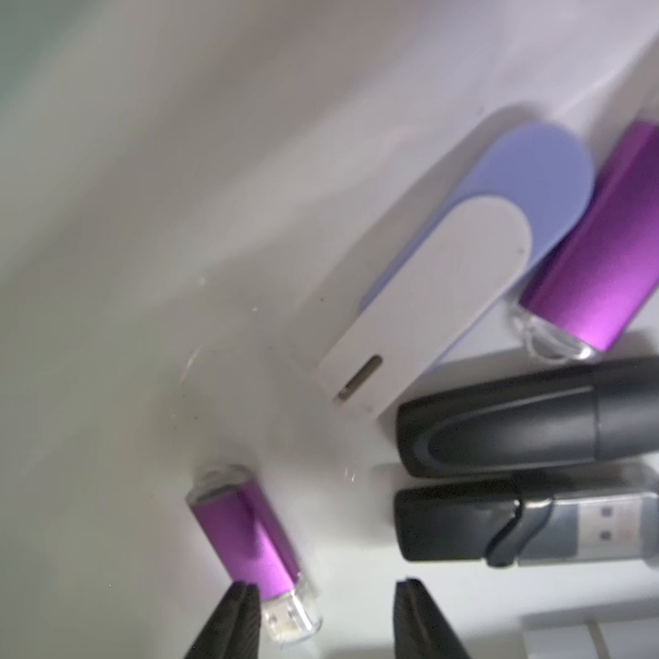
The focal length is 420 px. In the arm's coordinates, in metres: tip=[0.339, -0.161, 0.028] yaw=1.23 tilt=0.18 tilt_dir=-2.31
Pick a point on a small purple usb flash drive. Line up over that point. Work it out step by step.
Small purple usb flash drive: pixel (248, 544)
Where the gripper would land: (342, 533)
Gap right in the picture ≈ -0.026 m
Gap up in the picture ≈ -0.003 m
Picture right, in the arm's axes = (cos(yaw), sin(yaw)) = (cos(1.23), sin(1.23)) = (0.334, 0.942)
Picture up, in the arm's axes = (-sin(yaw), cos(yaw)) = (-0.942, 0.334)
Move = gap right * picture right + gap up * picture up = -0.026 * (0.334, 0.942) + (-0.003) * (-0.942, 0.334) = (-0.006, -0.025) m
Target = tip + move = (0.339, -0.161) + (-0.006, -0.025) = (0.333, -0.186) m
Distance to move = sqrt((-0.006)^2 + (-0.025)^2) = 0.026 m
Lined up already (within 0.02 m)? 0.026 >= 0.02, so no
